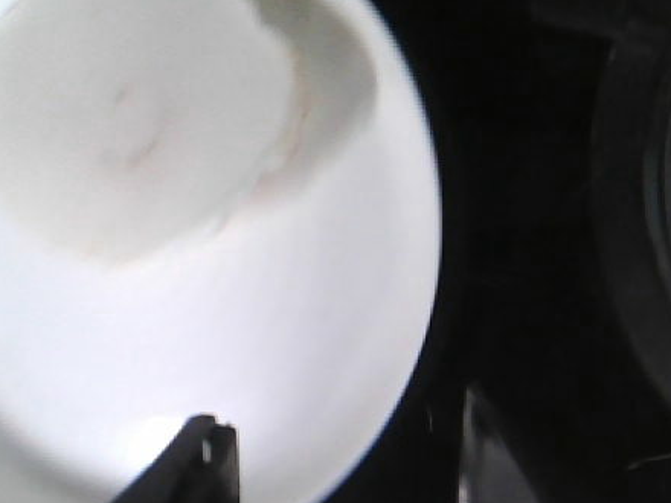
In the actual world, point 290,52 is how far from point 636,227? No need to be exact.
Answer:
approximately 10 cm
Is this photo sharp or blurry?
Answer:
Blurry
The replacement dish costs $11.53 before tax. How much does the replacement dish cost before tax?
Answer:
The replacement dish costs $11.53 before tax.
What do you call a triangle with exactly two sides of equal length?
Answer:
An isosceles triangle
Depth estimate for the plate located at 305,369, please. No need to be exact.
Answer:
approximately 20 cm
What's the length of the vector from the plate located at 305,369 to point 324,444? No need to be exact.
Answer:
approximately 2 cm
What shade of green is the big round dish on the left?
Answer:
White
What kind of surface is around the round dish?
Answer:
A dark, black surface
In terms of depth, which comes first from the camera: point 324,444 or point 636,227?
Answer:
point 636,227
